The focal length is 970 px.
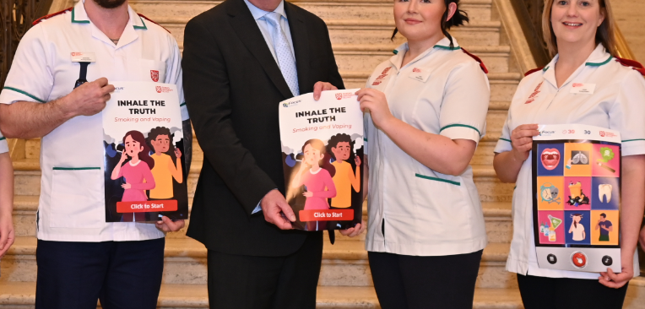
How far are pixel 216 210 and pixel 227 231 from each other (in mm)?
80

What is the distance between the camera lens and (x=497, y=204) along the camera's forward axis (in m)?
5.25

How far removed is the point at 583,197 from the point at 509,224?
215 cm

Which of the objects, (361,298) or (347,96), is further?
(361,298)

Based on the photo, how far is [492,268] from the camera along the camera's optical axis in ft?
15.3

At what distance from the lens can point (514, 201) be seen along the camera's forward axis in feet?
10.1

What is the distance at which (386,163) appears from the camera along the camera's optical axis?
3104mm

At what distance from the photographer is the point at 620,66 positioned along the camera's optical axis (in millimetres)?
2968

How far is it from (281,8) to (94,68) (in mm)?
628

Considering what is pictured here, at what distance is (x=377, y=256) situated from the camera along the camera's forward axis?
3.14m

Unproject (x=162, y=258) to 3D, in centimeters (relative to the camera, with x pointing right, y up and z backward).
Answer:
(-53, -35, -320)

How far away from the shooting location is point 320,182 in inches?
113

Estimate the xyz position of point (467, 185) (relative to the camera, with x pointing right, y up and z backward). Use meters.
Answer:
(0.45, -0.10, -3.06)

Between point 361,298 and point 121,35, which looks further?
point 361,298

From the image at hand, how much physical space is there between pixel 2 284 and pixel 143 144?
6.13 feet

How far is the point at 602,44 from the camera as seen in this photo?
9.98 ft

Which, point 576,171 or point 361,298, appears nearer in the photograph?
point 576,171

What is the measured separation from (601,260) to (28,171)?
3216 mm

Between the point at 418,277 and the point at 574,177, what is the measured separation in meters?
0.56

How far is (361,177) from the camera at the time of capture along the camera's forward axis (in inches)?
116

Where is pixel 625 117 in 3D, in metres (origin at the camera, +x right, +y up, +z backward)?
(0.89, 0.11, -2.91)
